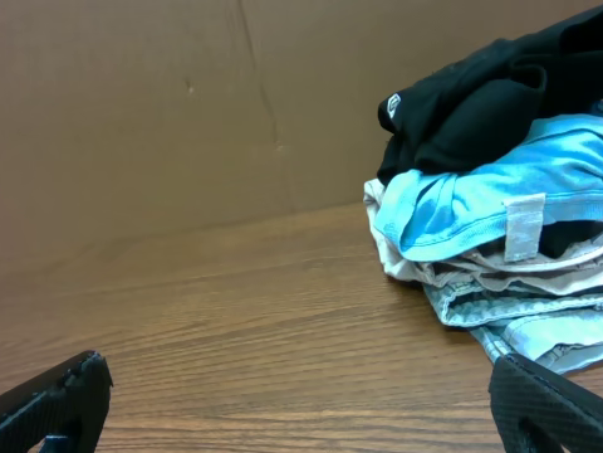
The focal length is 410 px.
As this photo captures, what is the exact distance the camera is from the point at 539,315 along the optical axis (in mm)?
302

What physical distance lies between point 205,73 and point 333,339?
1.292ft

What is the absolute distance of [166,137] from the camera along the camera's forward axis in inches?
23.93

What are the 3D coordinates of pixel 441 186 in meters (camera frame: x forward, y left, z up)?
(0.314, -0.108, 0.031)

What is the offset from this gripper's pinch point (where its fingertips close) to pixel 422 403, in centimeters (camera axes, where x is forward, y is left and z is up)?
(19.9, -8.8, -9.3)

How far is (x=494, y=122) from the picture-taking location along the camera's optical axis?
289mm

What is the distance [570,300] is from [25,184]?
77.3 centimetres

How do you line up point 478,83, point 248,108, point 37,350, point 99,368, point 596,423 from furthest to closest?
point 248,108 → point 37,350 → point 478,83 → point 99,368 → point 596,423

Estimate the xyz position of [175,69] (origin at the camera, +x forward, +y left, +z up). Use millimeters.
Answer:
(554, 173, 214)

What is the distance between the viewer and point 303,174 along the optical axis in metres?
0.617

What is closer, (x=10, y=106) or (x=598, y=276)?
(x=598, y=276)

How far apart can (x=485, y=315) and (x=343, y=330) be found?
125 mm

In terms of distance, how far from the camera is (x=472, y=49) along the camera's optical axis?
1.672ft

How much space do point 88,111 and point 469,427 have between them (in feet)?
2.025

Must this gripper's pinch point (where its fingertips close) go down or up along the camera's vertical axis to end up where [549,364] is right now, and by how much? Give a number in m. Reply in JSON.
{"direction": "down", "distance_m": 0.060}

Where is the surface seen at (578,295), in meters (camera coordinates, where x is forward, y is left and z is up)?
(0.300, -0.205, -0.050)

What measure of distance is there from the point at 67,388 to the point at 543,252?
1.053ft

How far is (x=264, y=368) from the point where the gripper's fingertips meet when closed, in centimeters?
28.3

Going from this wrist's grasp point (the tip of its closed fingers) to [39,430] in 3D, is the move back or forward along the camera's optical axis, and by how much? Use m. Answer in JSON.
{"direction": "back", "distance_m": 0.024}

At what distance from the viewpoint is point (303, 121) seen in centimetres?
57.5

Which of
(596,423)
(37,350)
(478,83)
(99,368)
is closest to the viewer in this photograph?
(596,423)

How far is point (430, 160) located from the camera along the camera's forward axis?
319 millimetres

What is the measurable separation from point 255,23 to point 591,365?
498 mm

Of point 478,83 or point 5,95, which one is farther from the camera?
point 5,95

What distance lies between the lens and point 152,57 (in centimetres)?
54.8

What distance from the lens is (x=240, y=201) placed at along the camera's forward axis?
2.139 ft

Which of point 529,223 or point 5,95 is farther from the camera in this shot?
point 5,95
